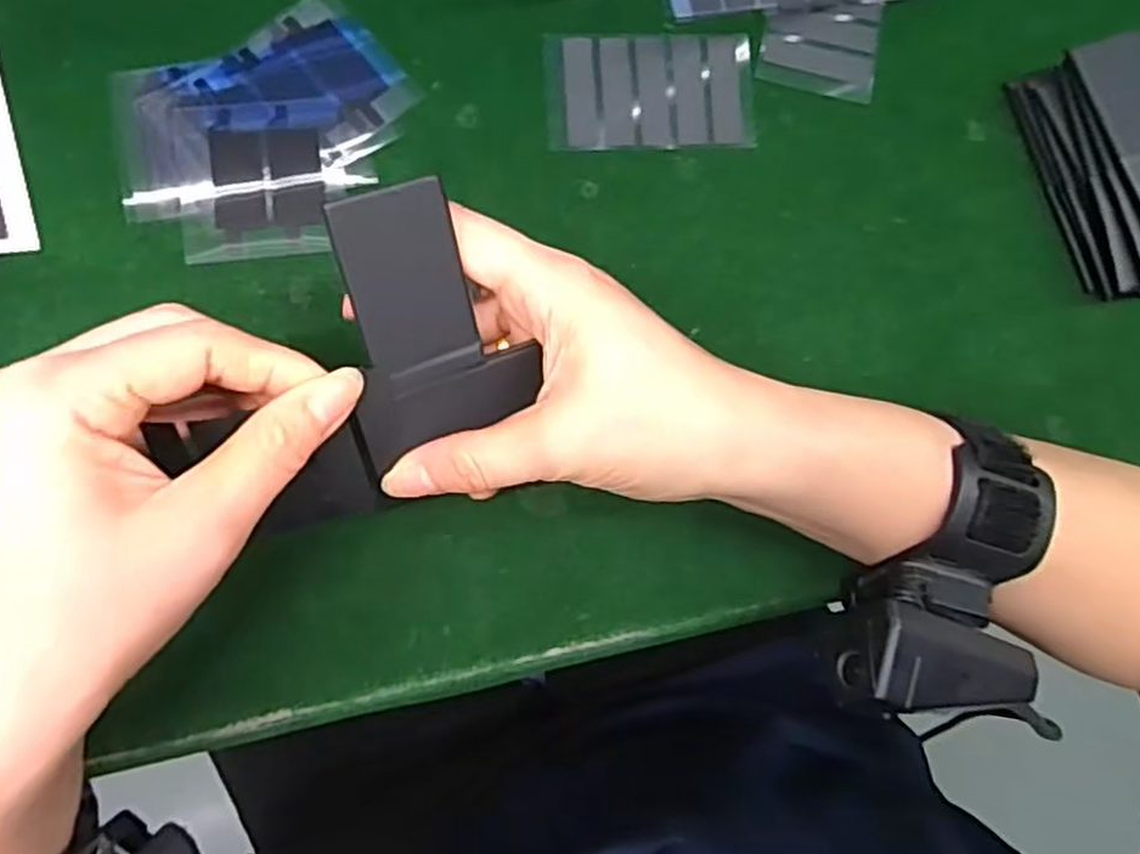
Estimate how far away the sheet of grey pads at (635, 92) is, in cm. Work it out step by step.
Edges: (547, 93), (750, 90)
Real span ≈ 8.3 cm
Span in the image = √((750 − 547)² + (93 − 90)²) = 203 px
Focal length ≈ 800 px
Distance from the camera = focal length × real span / span in the image = 800 × 8.3 / 203 = 32.7 cm
